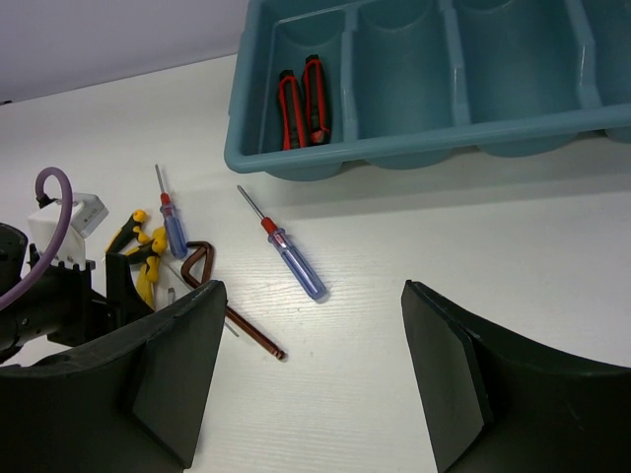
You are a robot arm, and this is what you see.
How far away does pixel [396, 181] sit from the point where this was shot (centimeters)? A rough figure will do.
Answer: About 46 cm.
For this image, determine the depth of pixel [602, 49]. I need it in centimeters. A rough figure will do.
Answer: Close to 43 cm.
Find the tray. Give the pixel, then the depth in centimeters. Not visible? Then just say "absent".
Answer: [414, 148], 37 cm
